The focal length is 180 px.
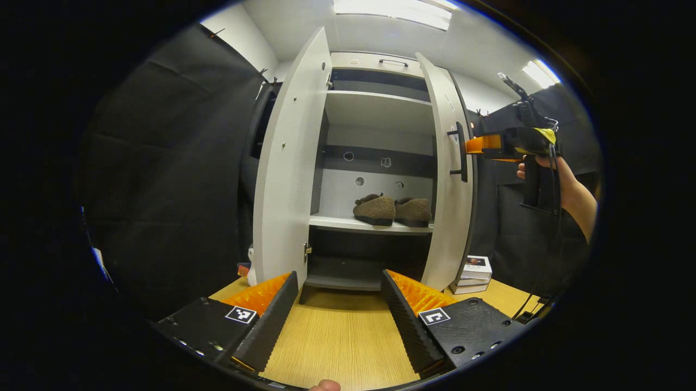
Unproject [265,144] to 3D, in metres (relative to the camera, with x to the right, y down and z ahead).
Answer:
(-0.107, -0.080, 0.201)

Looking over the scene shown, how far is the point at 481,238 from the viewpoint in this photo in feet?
3.00

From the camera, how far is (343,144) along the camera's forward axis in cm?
71.4

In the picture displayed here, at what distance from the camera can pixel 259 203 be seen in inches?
7.79

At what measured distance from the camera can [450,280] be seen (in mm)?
379

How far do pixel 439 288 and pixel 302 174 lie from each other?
0.46 m

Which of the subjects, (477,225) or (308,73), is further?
(477,225)

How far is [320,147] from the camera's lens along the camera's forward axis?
57.9 centimetres

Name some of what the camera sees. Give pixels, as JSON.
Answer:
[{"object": "wood-grain tabletop", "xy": [337, 336]}]

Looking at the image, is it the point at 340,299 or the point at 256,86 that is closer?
the point at 340,299

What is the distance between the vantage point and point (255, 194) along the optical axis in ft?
0.65

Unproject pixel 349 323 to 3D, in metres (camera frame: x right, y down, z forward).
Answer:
(0.009, 0.405, 0.367)

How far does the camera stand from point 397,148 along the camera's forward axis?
71.0 centimetres

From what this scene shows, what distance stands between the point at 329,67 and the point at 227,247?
3.542 ft

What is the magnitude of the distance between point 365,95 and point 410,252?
0.73m

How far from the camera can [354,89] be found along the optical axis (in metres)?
0.61

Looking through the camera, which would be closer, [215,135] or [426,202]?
[426,202]

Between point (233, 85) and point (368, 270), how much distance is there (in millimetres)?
1284
